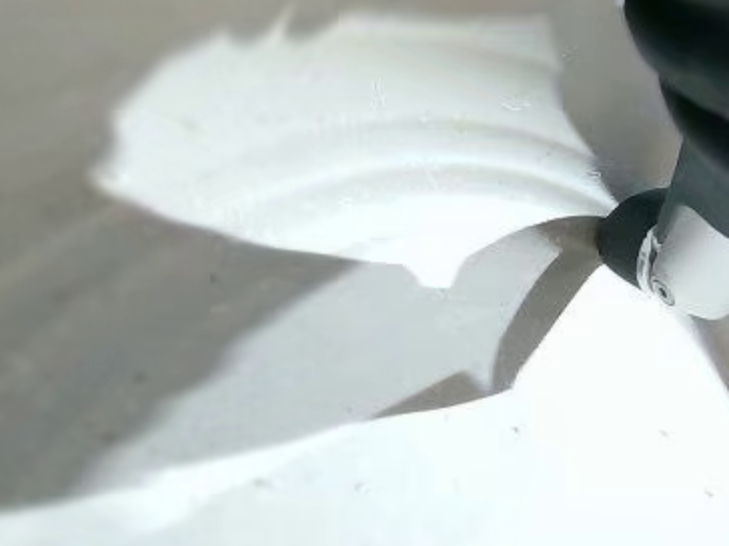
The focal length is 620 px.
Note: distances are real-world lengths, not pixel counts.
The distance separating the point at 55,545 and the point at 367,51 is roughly 100 millimeters.
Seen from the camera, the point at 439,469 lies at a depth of 127 millimeters.
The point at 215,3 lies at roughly 109 millimeters from the camera.
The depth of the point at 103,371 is 125 millimeters.
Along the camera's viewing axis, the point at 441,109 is 126 millimeters out.
